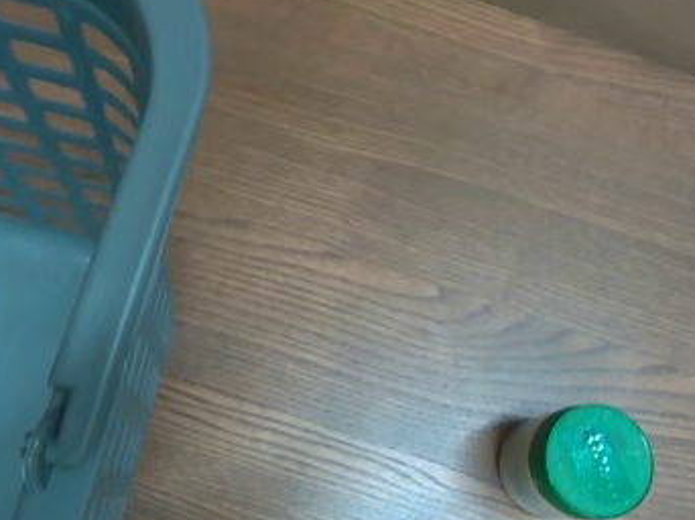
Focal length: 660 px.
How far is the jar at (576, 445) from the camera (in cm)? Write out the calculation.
Real size ≈ 6.1 cm
Opposite edges: (576, 407), (576, 516)
Size in the image = 516 - 407 = 109 px
Depth = focal length * real size / size in the image = 660 * 6.1 / 109 = 36.9 cm
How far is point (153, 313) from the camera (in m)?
0.328
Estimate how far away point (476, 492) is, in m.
0.449
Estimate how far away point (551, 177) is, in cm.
51.4
